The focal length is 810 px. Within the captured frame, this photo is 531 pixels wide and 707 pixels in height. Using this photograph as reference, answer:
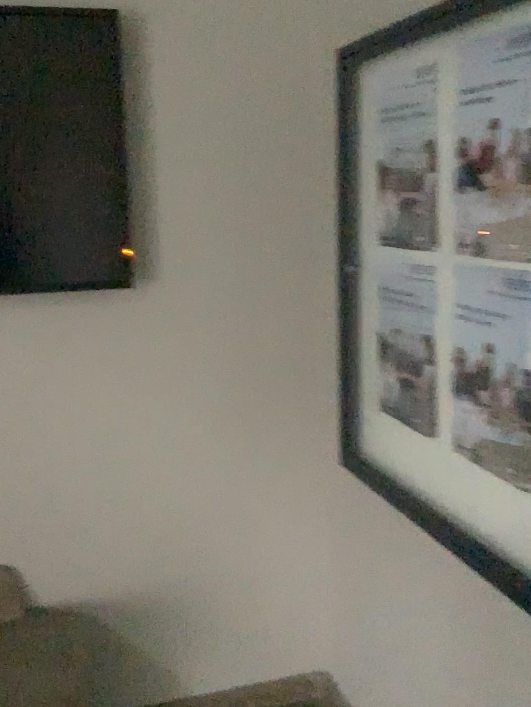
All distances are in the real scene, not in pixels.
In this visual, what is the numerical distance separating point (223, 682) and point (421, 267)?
1.55 meters

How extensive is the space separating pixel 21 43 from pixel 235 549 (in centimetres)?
159

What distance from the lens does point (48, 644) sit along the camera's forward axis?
216cm

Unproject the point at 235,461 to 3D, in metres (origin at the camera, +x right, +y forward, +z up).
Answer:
(-0.09, 2.51, -0.33)

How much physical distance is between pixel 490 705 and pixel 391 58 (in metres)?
1.46

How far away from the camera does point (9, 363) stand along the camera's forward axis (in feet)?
7.37

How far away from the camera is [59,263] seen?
84.4 inches

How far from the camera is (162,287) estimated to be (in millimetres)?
2336

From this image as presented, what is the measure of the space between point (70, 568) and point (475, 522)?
1245 mm

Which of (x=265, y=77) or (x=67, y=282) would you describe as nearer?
(x=67, y=282)

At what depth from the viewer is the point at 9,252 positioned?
2.10 meters

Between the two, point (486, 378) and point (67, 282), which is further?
point (67, 282)

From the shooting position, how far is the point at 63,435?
7.65 ft

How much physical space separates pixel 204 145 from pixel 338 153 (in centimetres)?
39

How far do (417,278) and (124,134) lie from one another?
0.89 metres

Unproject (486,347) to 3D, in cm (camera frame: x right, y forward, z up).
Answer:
(44, 165, 1)

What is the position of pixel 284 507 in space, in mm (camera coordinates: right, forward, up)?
(59, 2586, -485)

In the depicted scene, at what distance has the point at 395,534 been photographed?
7.01 feet

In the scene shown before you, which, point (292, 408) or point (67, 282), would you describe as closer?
point (67, 282)

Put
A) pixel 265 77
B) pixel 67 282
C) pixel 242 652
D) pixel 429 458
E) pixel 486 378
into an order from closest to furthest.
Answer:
pixel 486 378 → pixel 429 458 → pixel 67 282 → pixel 265 77 → pixel 242 652

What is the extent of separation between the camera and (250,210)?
93.4 inches

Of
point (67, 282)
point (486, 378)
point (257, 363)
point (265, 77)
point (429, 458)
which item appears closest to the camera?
point (486, 378)

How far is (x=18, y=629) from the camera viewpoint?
2.25 metres
